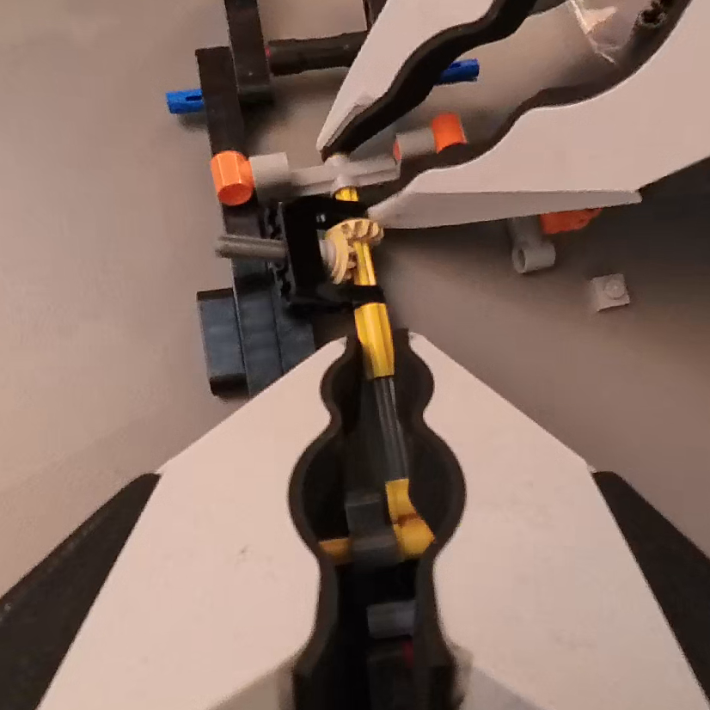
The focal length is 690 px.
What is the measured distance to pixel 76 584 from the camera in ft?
0.253

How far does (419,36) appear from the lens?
13.7cm

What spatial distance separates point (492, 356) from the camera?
0.166 meters

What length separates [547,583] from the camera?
7.5 centimetres

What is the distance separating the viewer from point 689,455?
167mm

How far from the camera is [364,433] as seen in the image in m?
0.152

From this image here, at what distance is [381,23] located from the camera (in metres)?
0.140

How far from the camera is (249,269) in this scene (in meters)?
0.153

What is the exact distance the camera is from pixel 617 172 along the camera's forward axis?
12.7cm

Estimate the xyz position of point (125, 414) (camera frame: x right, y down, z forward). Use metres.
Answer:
(-0.049, 0.014, 0.151)

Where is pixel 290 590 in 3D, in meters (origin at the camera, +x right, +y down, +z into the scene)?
(-0.007, 0.027, 0.076)
